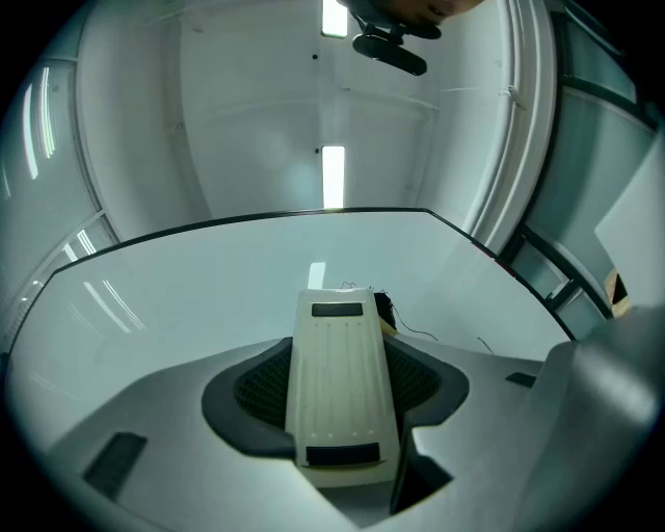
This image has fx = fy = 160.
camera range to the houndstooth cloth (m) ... houndstooth cloth not found
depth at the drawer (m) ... not found
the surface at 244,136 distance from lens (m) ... 1.12
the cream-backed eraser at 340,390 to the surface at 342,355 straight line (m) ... 0.02
